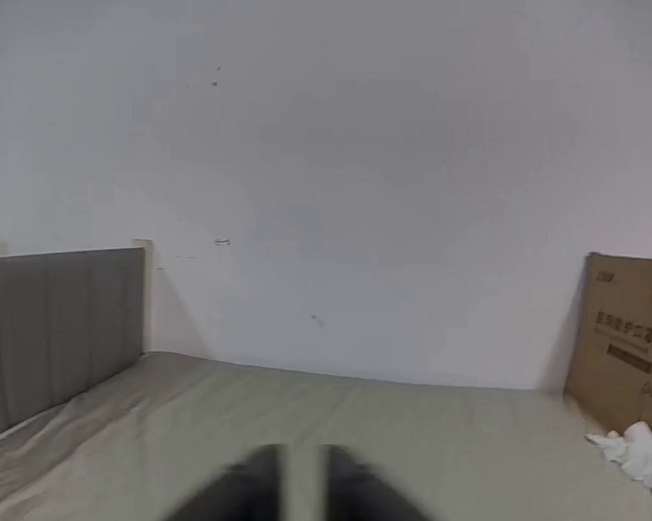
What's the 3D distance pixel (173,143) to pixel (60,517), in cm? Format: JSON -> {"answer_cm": 112.8}
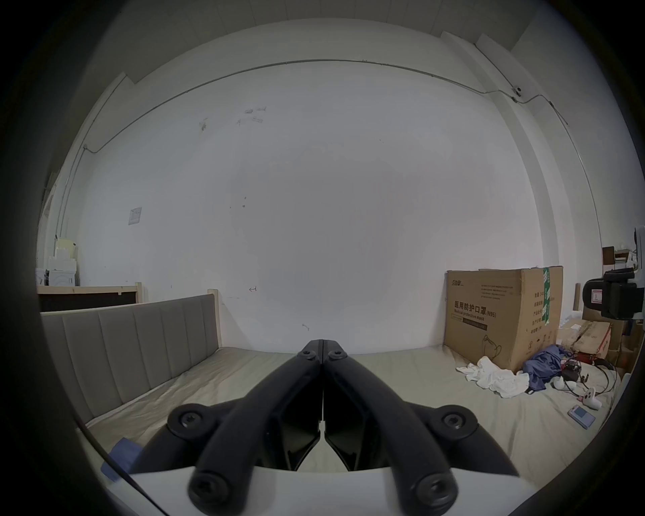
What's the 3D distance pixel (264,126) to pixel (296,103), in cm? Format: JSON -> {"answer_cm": 34.4}
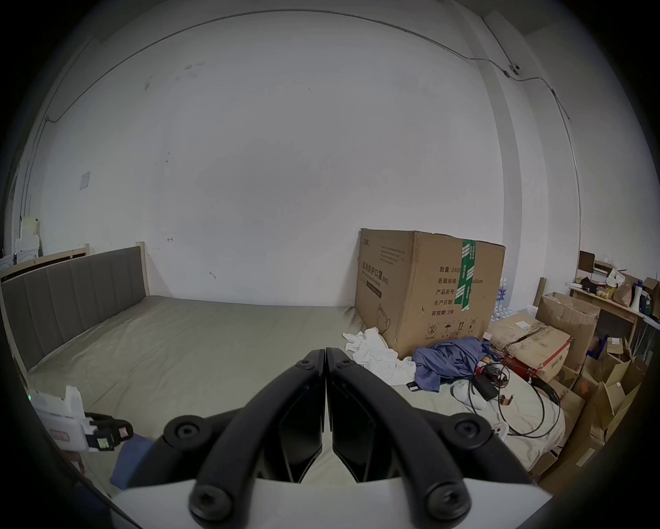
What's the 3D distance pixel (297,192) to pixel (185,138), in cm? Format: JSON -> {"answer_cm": 91.1}
